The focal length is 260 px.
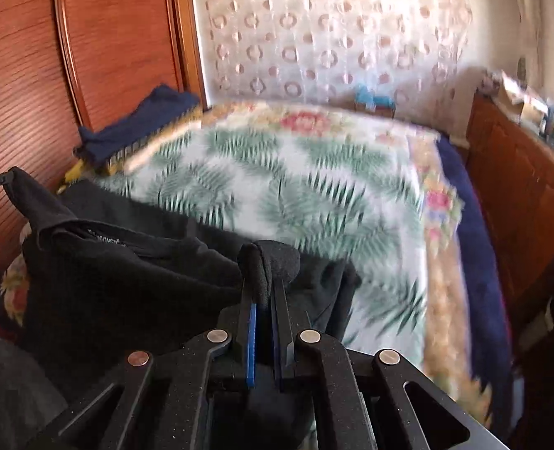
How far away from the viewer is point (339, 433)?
0.130 feet

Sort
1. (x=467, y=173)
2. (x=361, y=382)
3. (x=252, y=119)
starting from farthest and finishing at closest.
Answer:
1. (x=252, y=119)
2. (x=467, y=173)
3. (x=361, y=382)

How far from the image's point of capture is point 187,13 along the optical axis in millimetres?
1627

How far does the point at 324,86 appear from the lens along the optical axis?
1.882m

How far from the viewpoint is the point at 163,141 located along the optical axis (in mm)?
476

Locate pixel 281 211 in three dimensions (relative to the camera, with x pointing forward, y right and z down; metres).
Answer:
(0.291, 0.005, -0.015)

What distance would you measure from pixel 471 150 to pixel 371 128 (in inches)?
40.99

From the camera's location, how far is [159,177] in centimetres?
36.9

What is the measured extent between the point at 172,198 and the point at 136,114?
29.1 cm

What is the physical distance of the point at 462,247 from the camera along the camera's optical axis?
585 mm

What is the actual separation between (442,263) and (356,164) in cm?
39.3

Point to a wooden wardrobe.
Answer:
(15,62)

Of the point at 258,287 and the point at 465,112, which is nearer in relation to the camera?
the point at 258,287

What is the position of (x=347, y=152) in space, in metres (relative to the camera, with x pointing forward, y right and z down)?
(0.396, 0.112, -0.114)

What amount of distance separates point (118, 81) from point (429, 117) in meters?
2.070

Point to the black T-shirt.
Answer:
(118, 270)

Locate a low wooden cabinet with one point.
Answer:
[533,196]

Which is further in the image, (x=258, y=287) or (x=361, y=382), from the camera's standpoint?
(x=258, y=287)

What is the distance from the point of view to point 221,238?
0.251m

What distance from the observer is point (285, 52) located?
1.795 metres
